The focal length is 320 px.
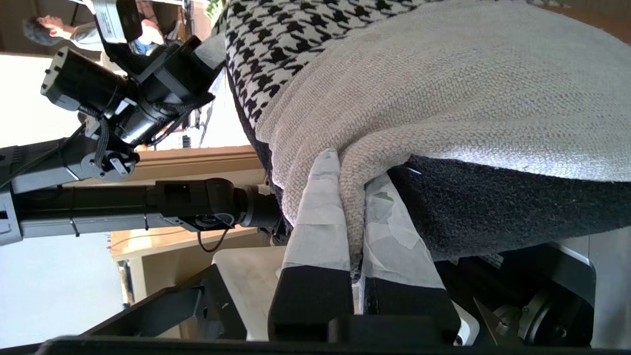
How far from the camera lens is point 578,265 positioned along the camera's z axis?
0.393 meters

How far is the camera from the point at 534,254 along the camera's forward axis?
17.63 inches

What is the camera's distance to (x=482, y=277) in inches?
19.45

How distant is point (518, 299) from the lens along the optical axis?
44.7 cm

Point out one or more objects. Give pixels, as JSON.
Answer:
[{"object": "person", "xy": [54, 27]}]

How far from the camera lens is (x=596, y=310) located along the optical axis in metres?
0.380
